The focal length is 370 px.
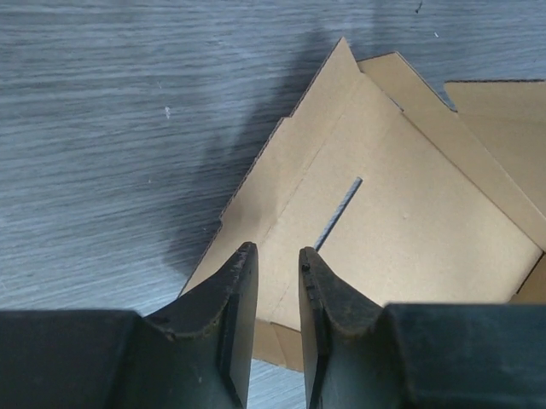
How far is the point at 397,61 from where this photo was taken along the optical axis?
15.1cm

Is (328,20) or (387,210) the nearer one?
(328,20)

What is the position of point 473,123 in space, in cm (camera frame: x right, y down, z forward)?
(8.8, -3.5, 15.9)

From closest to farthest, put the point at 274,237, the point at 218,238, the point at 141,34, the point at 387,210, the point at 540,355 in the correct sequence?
the point at 540,355, the point at 141,34, the point at 218,238, the point at 274,237, the point at 387,210

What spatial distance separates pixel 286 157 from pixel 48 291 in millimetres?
112

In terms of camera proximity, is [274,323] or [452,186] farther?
[452,186]

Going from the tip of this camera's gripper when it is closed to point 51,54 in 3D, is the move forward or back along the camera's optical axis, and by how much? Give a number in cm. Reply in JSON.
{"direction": "back", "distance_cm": 2.4}

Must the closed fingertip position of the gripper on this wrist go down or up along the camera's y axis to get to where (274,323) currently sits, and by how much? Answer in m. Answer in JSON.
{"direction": "down", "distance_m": 0.045}

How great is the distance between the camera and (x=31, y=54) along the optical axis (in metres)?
0.123

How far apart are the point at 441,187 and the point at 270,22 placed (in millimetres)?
137

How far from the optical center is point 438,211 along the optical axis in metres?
0.221

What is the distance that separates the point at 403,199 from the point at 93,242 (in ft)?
0.518

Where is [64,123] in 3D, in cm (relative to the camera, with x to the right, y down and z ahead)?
(-7.4, -2.9, 13.3)

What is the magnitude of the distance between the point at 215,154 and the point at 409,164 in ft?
0.356

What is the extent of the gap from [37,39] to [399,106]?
154mm

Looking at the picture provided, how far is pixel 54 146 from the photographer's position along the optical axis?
134 mm

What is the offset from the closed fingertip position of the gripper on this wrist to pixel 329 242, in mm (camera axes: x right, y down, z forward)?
(29, 1, 47)

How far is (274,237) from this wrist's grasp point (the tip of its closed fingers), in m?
0.032

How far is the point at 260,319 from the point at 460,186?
0.144 meters

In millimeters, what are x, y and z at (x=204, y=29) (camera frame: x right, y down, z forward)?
(-26, -67, 141)

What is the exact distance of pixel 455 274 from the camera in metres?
0.248

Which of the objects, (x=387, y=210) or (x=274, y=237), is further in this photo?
(x=387, y=210)

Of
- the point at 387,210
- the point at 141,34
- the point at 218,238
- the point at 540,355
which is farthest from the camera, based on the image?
the point at 387,210

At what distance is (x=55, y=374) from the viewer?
31mm

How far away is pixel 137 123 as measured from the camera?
5.60 inches

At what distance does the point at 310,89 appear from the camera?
148 mm

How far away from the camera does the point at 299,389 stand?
22.5 centimetres
